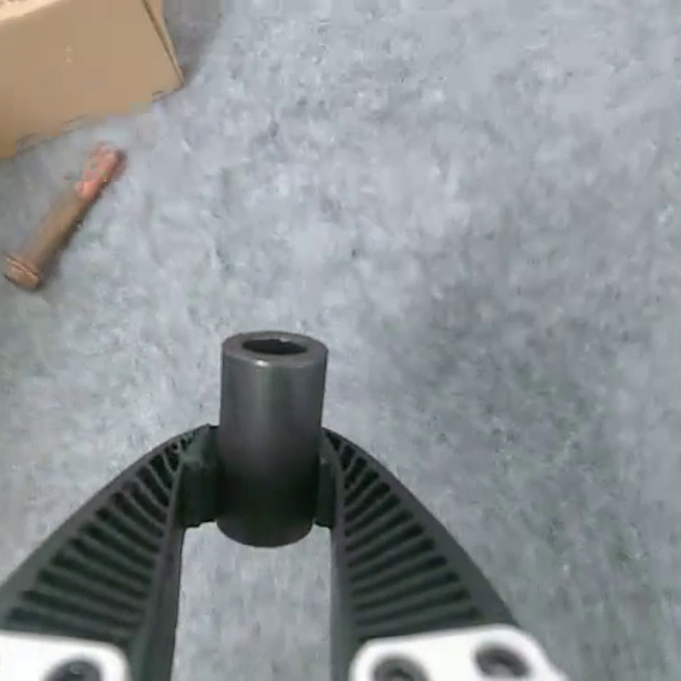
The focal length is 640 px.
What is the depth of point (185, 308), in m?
0.27
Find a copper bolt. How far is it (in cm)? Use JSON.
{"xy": [27, 263], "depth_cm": 26.8}
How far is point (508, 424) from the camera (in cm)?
23.5
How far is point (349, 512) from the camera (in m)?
0.10
